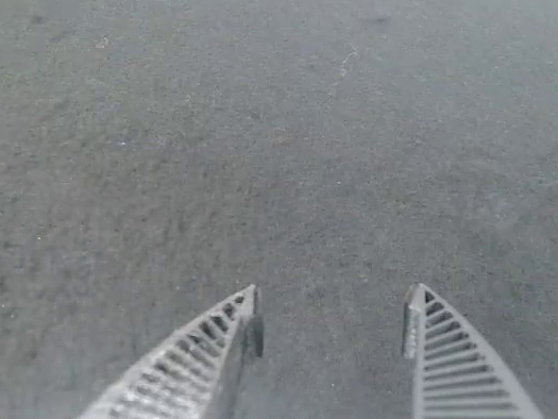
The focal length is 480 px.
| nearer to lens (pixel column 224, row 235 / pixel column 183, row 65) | Pixel column 224, row 235. |
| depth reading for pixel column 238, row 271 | 216 mm. |
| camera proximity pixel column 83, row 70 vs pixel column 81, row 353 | Pixel column 81, row 353. |
